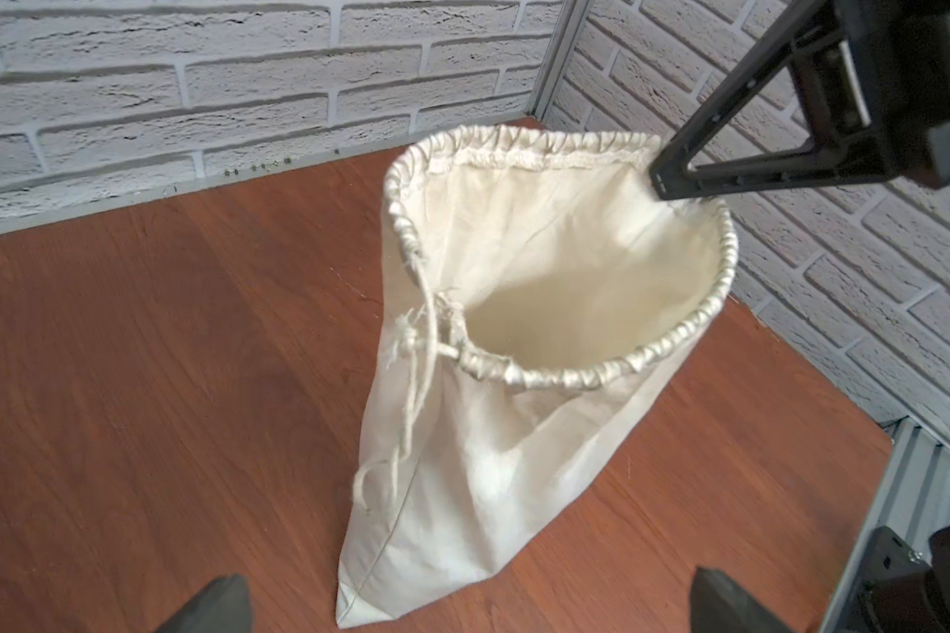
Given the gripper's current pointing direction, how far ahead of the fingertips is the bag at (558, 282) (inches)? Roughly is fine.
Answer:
Close to 6 in.
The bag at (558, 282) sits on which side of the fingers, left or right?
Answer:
Right!
